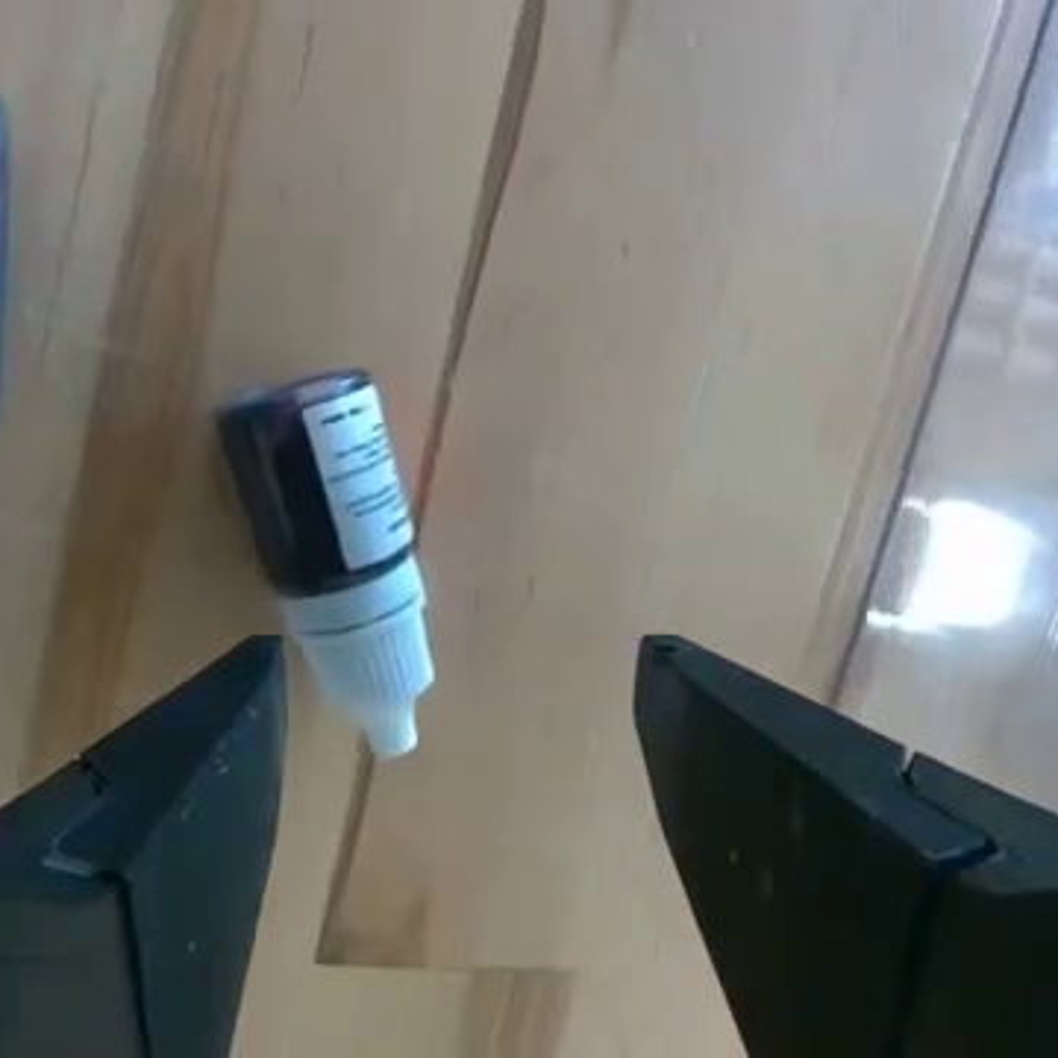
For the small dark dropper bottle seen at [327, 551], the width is 1.8 cm.
